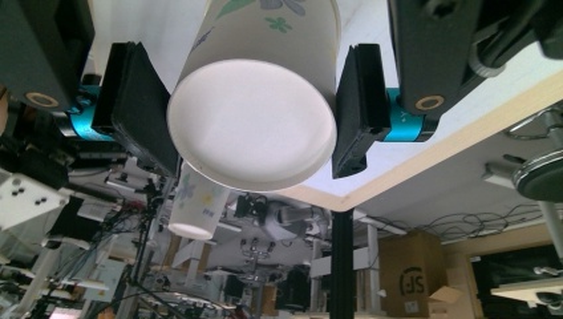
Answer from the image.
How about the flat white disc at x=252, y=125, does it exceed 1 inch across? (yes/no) Yes.
